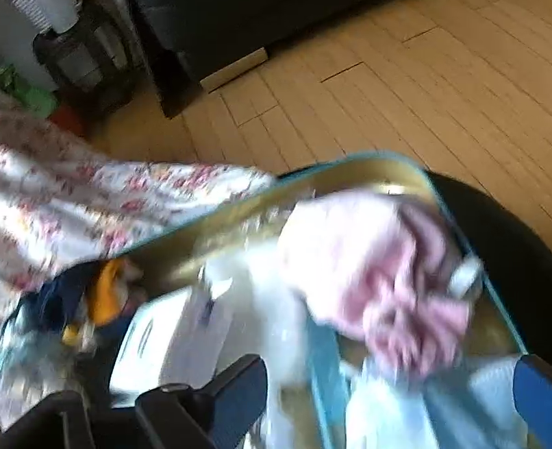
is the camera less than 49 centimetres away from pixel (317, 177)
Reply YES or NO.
YES
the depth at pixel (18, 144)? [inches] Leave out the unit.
21.8
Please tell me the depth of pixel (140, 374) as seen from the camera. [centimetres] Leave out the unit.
22.4
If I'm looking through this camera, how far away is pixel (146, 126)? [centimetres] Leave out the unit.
109.6
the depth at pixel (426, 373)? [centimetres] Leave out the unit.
18.8
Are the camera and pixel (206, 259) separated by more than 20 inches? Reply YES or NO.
NO
